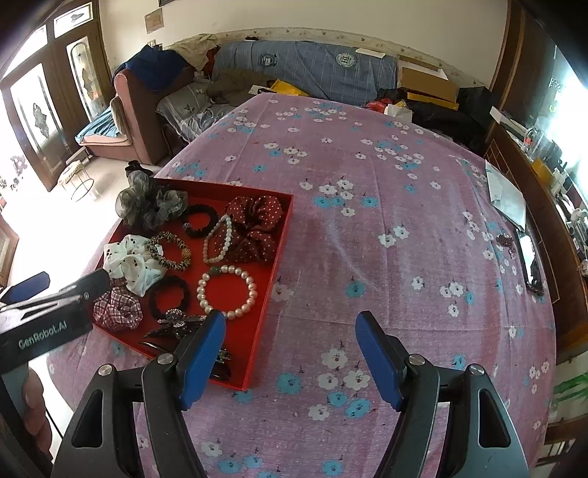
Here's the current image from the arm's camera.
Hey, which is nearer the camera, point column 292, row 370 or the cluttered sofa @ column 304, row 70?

Point column 292, row 370.

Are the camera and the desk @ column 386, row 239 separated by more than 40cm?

No.

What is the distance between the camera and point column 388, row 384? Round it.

7cm.

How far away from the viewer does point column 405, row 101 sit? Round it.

90cm.

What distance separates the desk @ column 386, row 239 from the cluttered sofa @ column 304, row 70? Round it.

151cm.

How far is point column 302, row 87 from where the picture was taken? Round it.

125cm.

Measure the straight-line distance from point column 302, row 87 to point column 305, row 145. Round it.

125cm.

